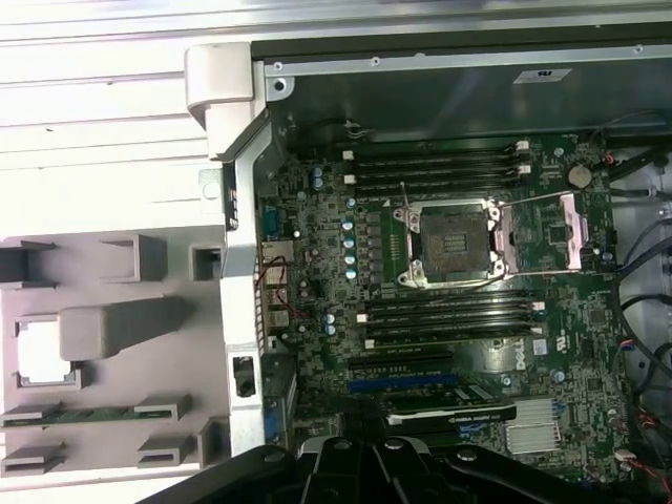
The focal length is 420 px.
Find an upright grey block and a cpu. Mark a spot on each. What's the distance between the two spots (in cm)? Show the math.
Upright grey block: pixel (121, 327), depth ≈ 24.7 cm
Cpu: pixel (42, 354), depth ≈ 34.6 cm
Gap across the image ≈ 12.5 cm
Depth gap = 34.6 - 24.7 = 9.9 cm
Straight-line distance = sqrt(gap across the image^2 + depth gap^2) = sqrt(12.5^2 + 9.9^2) = 15.9 cm
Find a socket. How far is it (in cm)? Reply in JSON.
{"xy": [454, 245], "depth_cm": 35.7}
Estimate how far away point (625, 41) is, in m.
0.214
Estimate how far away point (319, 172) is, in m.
0.352
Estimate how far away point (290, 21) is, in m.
0.384
